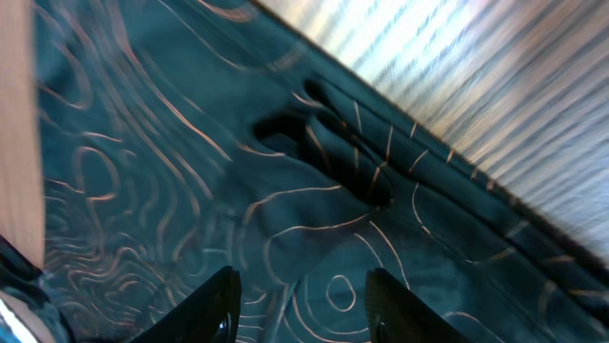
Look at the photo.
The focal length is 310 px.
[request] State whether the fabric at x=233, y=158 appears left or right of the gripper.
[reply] left
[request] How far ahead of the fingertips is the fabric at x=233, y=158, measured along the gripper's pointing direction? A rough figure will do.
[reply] Around 7 centimetres forward.
